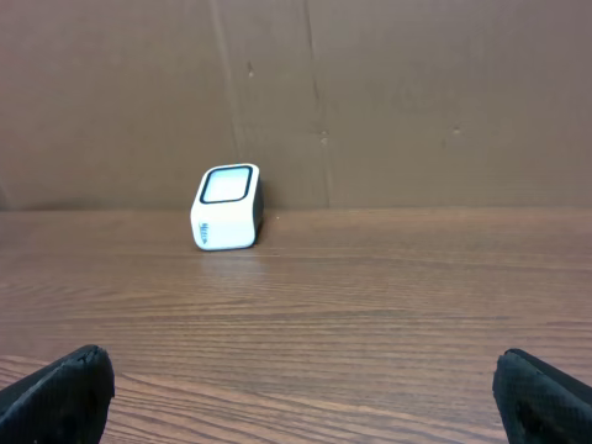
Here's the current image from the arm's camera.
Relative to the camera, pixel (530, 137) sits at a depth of 52.8 centimetres.
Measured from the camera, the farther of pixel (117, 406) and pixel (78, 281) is pixel (78, 281).
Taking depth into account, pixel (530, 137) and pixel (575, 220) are 12.4 centimetres apart.
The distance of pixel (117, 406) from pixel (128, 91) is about 53.3 centimetres.
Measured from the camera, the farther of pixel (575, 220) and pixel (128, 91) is pixel (128, 91).
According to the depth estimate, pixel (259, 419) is 30.6 centimetres from the camera.
